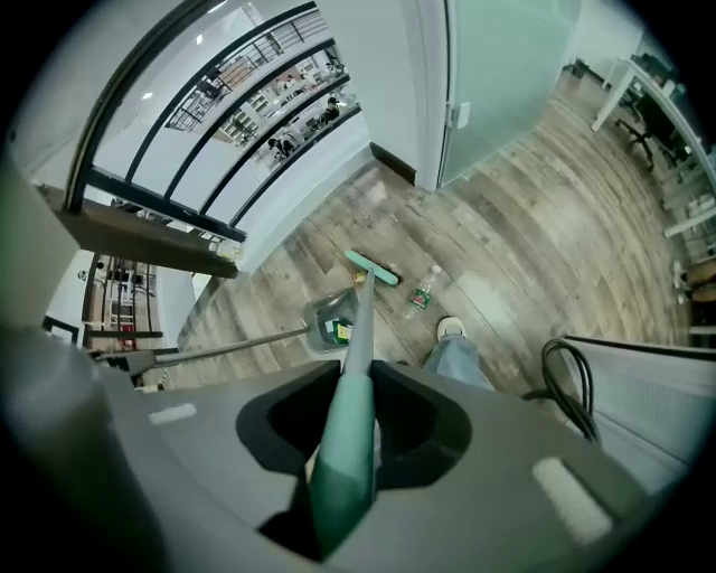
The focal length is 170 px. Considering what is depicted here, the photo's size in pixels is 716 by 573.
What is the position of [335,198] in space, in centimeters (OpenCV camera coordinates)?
(-13.1, -45.9, 87.4)

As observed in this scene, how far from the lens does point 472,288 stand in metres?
0.628

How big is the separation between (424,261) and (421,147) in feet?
1.500

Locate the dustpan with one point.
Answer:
(328, 319)

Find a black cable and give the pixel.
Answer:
(571, 381)

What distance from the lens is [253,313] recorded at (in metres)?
0.932

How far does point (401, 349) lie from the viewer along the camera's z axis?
0.678 m

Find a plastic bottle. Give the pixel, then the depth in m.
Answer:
[422,293], 0.622 m

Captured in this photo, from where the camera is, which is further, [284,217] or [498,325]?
[284,217]

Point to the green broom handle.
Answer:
(345, 453)

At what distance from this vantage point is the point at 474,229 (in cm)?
65.1

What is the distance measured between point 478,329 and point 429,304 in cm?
23.3

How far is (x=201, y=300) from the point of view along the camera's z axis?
113.8 cm

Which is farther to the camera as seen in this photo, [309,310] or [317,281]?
[317,281]

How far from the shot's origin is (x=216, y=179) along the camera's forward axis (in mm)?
560

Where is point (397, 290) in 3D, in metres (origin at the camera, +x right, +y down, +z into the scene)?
(0.167, 0.036, 0.716)

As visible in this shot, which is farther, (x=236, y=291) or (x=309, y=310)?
(x=236, y=291)

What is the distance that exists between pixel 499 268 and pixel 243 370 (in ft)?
5.029

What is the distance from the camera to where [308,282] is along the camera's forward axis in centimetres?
84.6

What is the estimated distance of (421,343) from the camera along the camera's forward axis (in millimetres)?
658

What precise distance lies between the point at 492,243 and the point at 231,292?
155.3cm
